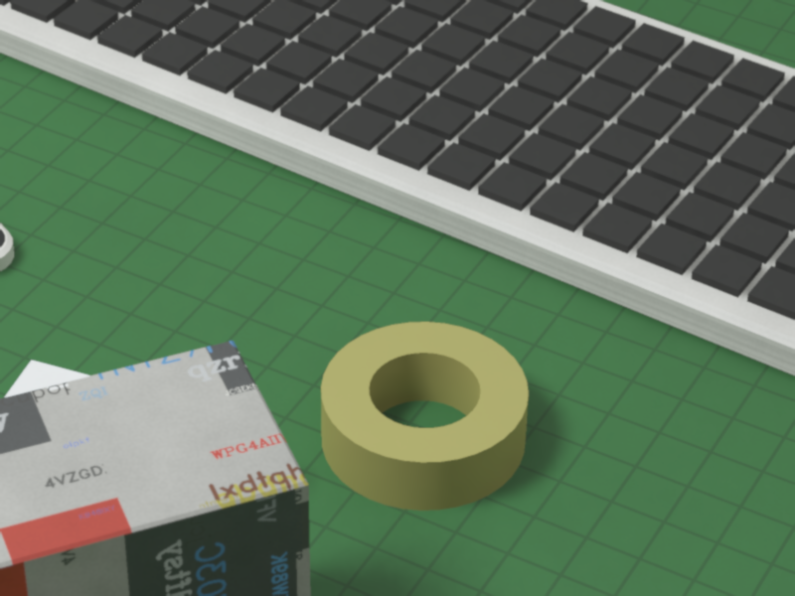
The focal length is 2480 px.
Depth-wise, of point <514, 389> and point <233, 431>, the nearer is point <233, 431>.
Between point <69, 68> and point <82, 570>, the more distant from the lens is point <69, 68>.
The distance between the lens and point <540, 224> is 77.5 centimetres.
